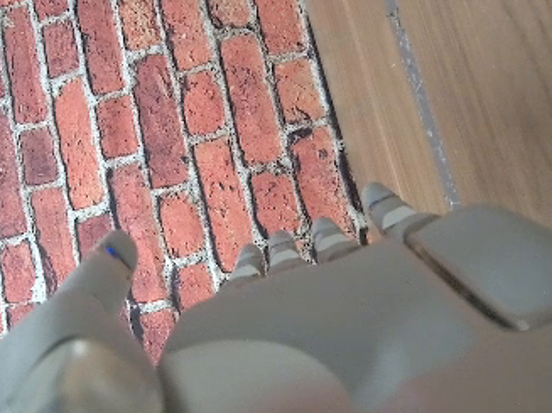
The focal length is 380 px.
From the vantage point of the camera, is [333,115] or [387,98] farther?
[333,115]

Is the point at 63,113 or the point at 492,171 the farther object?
the point at 63,113

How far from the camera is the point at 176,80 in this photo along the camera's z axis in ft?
1.750

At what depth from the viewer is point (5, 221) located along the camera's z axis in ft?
1.775

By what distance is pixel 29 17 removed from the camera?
541 millimetres

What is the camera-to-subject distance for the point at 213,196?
53.1 centimetres

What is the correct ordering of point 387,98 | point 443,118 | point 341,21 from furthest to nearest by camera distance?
point 341,21 > point 387,98 > point 443,118

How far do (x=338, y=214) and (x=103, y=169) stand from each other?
347mm

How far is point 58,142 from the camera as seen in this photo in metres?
0.538

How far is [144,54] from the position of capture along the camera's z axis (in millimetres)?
535

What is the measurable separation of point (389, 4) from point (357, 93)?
0.446 ft

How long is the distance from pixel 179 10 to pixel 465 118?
457mm

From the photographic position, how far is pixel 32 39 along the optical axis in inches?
21.29

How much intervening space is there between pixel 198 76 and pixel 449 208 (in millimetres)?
388

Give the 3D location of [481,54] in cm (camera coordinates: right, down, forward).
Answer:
(9.9, -6.9, 19.4)

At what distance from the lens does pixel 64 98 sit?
0.537m

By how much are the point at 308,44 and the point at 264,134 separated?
0.443 feet

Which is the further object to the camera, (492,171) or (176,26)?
(176,26)

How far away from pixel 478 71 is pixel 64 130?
545 mm

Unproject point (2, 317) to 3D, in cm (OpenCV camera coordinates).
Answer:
(-42.1, 15.7, 54.1)

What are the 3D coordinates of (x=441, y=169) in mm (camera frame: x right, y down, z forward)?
(111, -25, 274)

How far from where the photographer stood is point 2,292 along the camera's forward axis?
1.775 ft

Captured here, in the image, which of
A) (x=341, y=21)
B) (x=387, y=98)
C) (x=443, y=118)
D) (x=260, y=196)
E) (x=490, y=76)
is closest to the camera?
(x=490, y=76)
